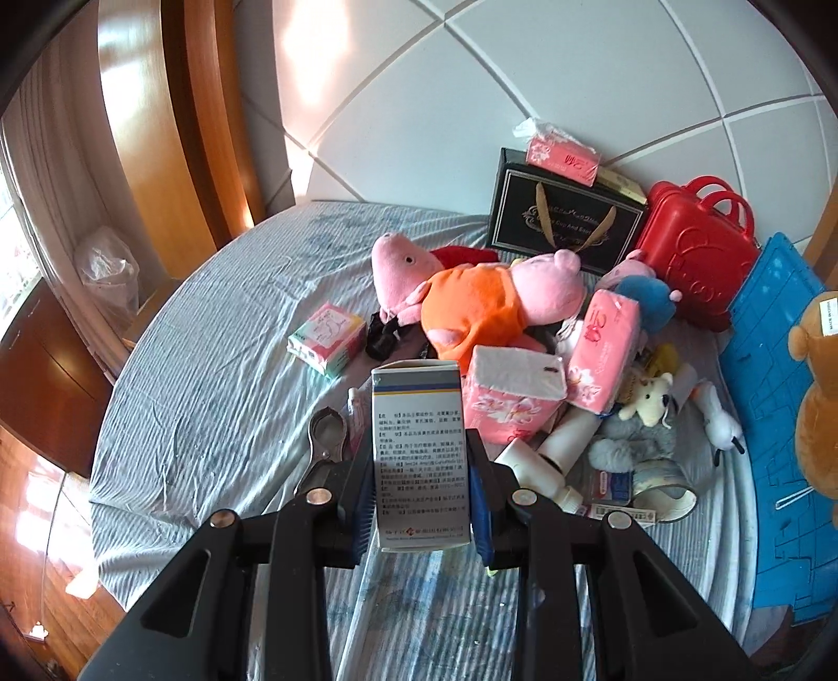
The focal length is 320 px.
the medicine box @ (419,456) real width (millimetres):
30
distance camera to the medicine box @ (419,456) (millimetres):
99
